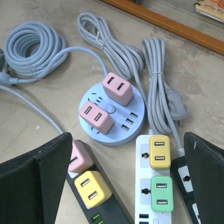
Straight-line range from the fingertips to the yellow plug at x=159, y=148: 11.3 cm.
